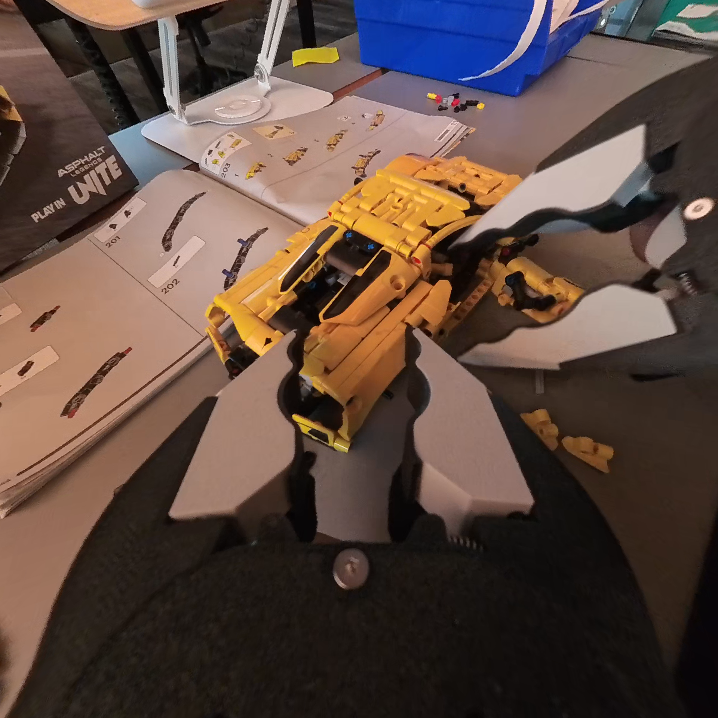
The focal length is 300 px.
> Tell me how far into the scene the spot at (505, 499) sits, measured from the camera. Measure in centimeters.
6.4 centimeters
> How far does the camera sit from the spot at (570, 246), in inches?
9.8 inches
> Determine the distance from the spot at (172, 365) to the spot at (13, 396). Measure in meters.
0.100 meters
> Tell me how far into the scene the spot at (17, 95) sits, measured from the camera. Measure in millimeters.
232 millimeters
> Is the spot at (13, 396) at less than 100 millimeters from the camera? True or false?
false
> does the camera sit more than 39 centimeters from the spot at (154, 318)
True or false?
false
